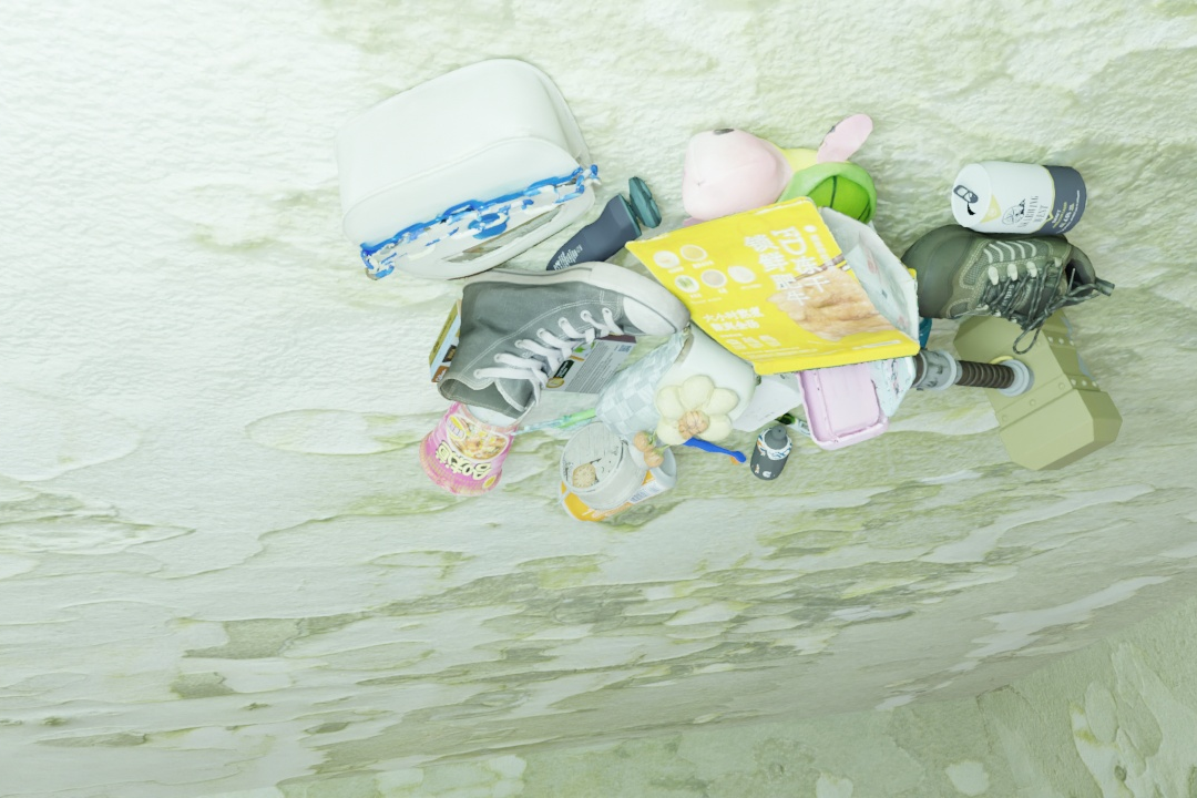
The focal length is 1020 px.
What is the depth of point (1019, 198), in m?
0.919
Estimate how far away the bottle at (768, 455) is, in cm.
135.3
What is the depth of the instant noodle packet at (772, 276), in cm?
83.0
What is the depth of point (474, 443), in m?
1.062
